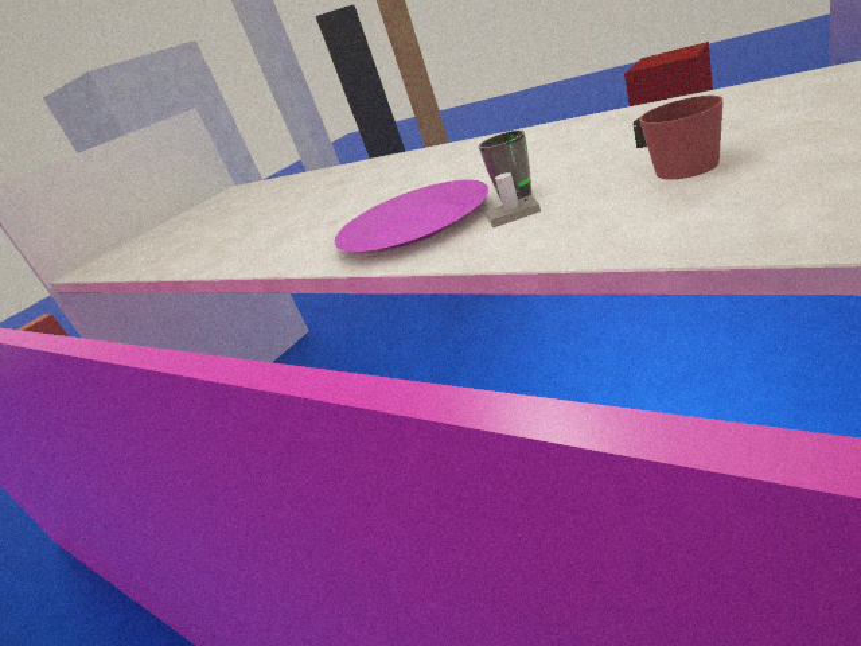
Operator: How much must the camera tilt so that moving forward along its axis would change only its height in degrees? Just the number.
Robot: 63
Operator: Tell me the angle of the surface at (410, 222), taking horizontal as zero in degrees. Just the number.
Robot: 0
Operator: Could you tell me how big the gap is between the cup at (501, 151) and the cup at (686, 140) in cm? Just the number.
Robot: 15.2
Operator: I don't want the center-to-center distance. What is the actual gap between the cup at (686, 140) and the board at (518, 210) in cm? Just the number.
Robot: 15.0
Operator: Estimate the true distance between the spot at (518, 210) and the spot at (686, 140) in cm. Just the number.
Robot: 21.7
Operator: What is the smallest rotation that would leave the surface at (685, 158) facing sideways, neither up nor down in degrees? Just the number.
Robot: 8
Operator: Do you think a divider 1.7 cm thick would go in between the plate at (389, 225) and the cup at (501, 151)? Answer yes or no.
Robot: No.
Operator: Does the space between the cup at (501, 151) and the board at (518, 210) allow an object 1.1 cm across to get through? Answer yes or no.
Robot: Yes.
